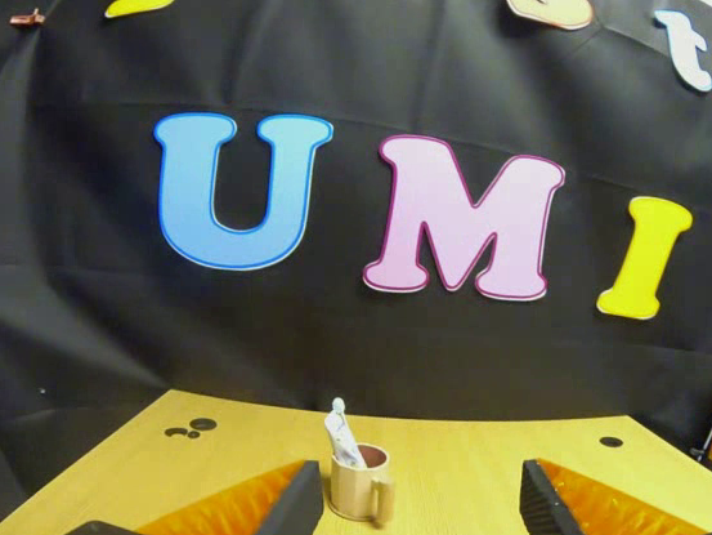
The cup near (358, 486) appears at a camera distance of 44.4cm.
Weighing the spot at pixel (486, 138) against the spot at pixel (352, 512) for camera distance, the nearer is the spot at pixel (352, 512).
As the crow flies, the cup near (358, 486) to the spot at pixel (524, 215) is 59.6cm.
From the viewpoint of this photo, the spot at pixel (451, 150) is 70.6cm away.
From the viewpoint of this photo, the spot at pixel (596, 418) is 78.7cm away.
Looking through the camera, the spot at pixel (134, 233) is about 71.2cm away.
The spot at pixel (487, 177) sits 71.3cm from the camera.
